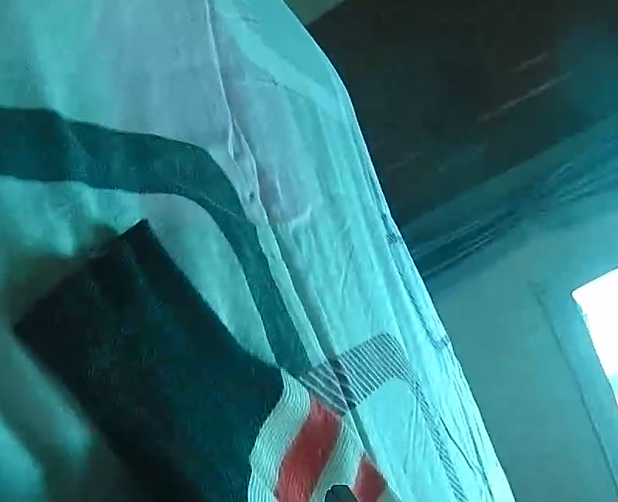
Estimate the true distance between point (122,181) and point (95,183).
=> 14 mm.
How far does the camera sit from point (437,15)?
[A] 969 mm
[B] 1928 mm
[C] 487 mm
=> B
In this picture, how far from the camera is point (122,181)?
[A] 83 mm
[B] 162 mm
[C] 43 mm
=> B
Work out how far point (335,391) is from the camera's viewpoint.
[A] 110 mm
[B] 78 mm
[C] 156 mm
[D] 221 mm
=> D
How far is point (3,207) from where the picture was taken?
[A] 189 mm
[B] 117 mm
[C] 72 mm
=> B
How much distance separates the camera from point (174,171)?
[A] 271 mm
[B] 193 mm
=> B
